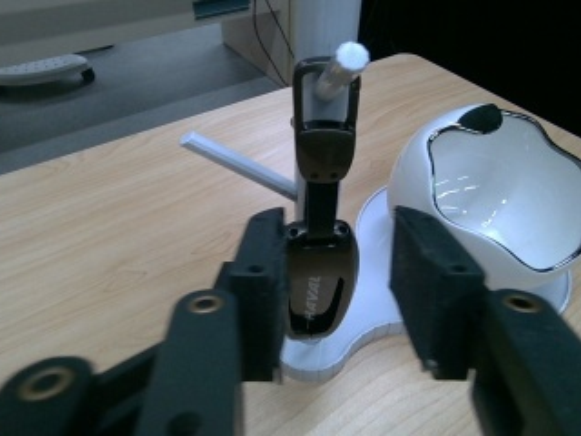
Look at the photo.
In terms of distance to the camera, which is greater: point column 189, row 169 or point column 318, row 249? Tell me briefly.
It would be point column 189, row 169.

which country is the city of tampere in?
finland

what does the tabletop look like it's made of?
it looks like light wood or a wood-effect laminate.

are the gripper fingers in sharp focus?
no, they're a bit blurry

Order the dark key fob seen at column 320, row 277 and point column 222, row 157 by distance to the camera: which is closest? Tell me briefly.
Point column 222, row 157 is closer.

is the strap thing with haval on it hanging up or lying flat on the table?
hanging up

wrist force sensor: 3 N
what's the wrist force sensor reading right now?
it's reading 3 newtons.

